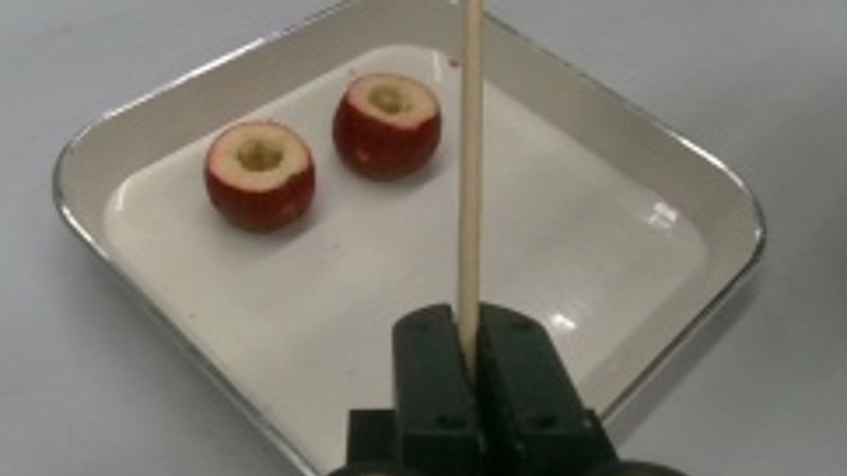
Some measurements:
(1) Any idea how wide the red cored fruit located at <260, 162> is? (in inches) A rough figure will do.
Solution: 1 inch
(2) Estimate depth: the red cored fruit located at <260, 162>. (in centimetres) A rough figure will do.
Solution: 21 centimetres
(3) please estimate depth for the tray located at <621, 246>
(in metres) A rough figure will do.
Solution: 0.22 metres
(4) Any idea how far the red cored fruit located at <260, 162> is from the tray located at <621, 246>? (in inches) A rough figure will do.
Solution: 4 inches
